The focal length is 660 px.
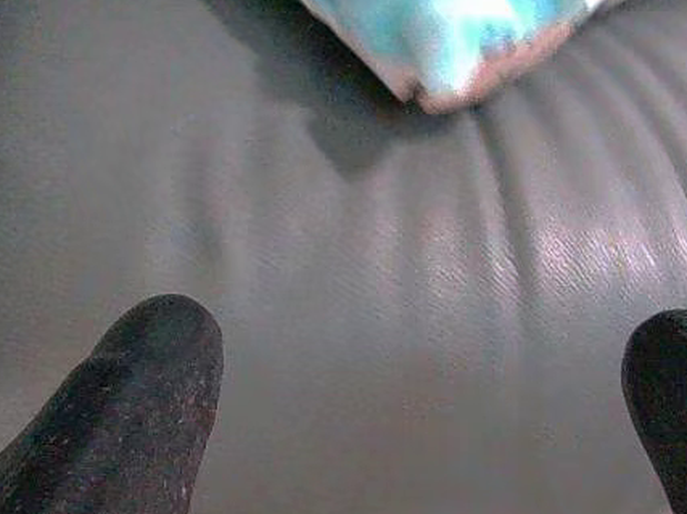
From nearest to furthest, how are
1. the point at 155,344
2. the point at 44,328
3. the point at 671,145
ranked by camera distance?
the point at 155,344 < the point at 44,328 < the point at 671,145

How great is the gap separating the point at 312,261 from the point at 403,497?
0.07 m

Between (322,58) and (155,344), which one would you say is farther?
(322,58)

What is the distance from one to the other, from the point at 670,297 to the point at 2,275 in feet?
0.59

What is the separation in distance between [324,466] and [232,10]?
0.474 feet

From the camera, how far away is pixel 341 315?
16.9 centimetres

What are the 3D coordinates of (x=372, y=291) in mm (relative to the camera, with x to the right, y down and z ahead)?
(8, 9, 171)

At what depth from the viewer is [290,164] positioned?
0.18 meters

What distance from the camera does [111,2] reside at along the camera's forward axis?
217 mm

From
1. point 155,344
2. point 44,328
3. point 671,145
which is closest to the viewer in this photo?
point 155,344

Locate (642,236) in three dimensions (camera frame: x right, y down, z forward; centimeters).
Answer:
(8.8, -0.6, 18.2)

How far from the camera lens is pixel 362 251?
0.17 meters

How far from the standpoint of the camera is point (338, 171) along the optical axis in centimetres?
18.1

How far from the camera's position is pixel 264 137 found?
184 mm

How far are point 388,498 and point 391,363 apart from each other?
0.04m

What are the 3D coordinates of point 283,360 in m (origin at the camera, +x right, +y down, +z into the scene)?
(-0.015, 0.027, 0.166)

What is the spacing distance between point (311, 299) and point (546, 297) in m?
0.07

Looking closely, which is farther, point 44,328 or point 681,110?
point 681,110

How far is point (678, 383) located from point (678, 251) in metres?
0.11

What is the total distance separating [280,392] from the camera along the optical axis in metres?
0.17

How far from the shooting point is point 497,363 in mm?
173

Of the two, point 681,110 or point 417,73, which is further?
point 681,110

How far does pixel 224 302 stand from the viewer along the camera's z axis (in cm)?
16.6
